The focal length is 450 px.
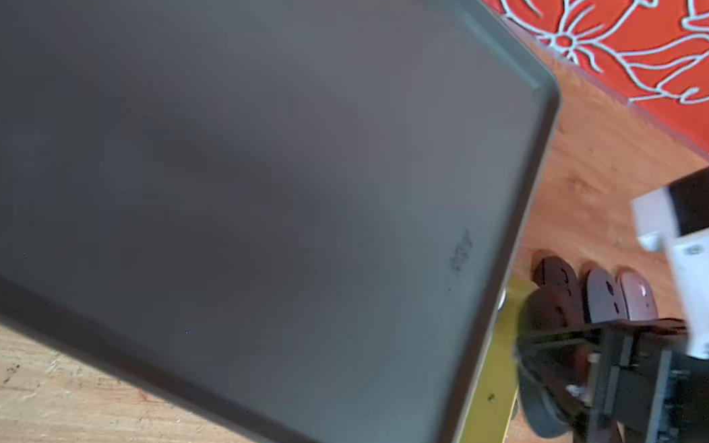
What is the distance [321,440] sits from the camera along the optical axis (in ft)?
0.468

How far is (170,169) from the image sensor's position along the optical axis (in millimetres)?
150

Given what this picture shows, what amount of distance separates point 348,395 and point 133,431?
0.718 ft

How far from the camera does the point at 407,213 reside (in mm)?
181

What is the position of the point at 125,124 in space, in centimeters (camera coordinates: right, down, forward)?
(-6.7, -2.6, 14.8)

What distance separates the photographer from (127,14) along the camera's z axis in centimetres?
15.7

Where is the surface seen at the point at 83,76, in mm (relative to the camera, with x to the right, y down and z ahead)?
(-77, -38, 147)

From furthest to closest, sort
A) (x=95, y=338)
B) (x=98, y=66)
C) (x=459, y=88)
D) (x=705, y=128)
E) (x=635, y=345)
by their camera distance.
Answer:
(x=705, y=128) → (x=635, y=345) → (x=459, y=88) → (x=98, y=66) → (x=95, y=338)

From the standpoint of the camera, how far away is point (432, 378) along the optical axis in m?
0.165

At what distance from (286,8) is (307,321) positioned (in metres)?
0.109

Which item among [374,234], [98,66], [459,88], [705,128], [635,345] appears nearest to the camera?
[98,66]

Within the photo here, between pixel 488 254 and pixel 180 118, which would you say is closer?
pixel 180 118

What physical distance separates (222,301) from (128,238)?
31mm

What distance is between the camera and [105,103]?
14.7 cm

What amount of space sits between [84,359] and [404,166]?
12.3cm

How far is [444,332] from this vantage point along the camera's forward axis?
172 millimetres

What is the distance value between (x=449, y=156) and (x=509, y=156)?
0.034 metres

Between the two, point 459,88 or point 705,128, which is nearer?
point 459,88

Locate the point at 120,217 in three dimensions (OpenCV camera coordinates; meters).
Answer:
(-0.066, 0.000, 0.140)

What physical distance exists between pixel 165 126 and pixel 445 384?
0.127 meters

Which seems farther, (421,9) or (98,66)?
(421,9)

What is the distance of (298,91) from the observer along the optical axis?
0.176 metres

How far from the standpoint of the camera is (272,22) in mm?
178
